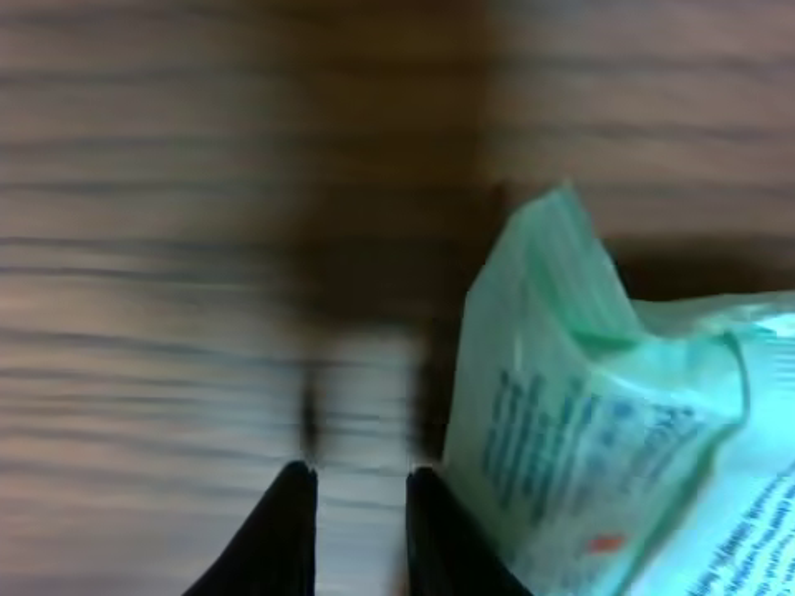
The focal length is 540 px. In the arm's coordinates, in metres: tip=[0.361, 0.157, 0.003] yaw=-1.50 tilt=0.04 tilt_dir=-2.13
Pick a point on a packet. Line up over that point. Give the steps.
Packet: at (645, 447)
Spot straight below the gripper: (372, 454)
Error right in the image ≈ 0.043 m
Error up in the image ≈ 0.014 m
Image right, in the arm's axes = (cos(yaw), sin(yaw)) = (cos(-1.50), sin(-1.50)) = (0.071, -0.997)
Image up, in the arm's axes = (-sin(yaw), cos(yaw)) = (0.997, 0.071)
Move = error right × image right + error up × image up = 0.043 × (0.071, -0.997) + 0.014 × (0.997, 0.071) = (0.017, -0.042) m
Target = tip + move = (0.361, 0.157) + (0.017, -0.042) = (0.378, 0.115) m
Distance to move = √(0.017² + (-0.042)²) = 0.045 m
Lined up before the move (within 0.02 m)? 0.045 ≥ 0.02, so no
